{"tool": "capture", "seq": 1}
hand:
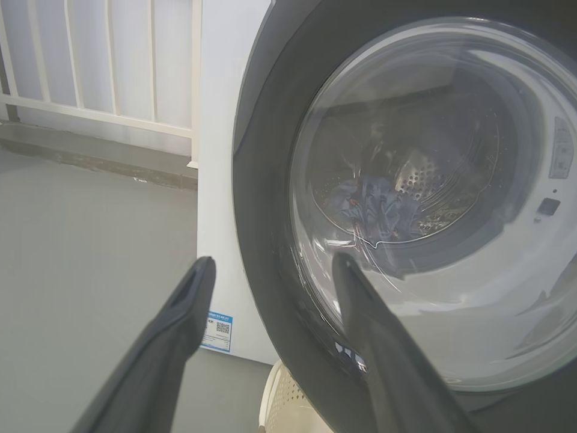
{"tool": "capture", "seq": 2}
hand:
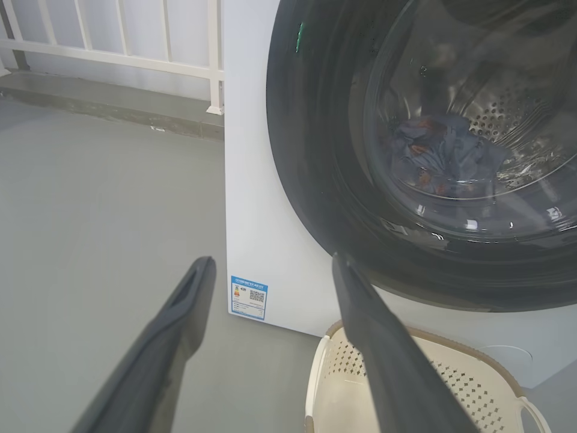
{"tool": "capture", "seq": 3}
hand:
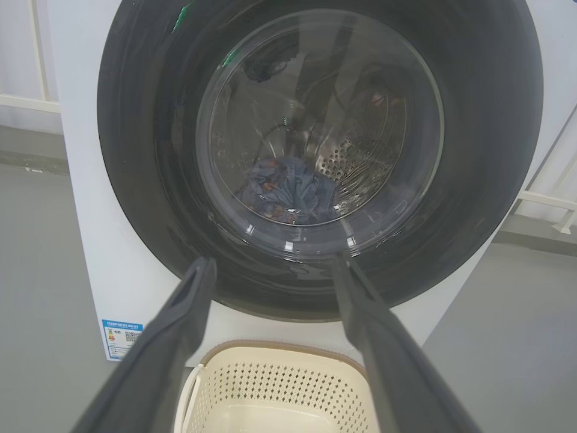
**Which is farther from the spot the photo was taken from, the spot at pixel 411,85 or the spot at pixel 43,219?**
the spot at pixel 43,219

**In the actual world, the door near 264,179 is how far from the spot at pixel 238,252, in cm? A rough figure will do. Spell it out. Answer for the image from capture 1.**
fifteen centimetres

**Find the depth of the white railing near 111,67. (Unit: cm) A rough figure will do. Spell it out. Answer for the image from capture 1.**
ninety-nine centimetres

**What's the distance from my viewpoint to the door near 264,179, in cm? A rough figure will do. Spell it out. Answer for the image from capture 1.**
thirty-eight centimetres

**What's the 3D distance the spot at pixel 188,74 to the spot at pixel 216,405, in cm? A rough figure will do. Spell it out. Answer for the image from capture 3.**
fifty centimetres

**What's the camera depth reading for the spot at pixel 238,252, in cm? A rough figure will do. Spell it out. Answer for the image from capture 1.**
forty-seven centimetres

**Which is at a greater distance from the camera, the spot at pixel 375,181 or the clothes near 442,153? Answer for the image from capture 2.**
the clothes near 442,153

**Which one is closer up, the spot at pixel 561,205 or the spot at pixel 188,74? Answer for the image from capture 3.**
the spot at pixel 188,74

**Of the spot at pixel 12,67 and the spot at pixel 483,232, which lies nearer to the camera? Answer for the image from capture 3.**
the spot at pixel 483,232

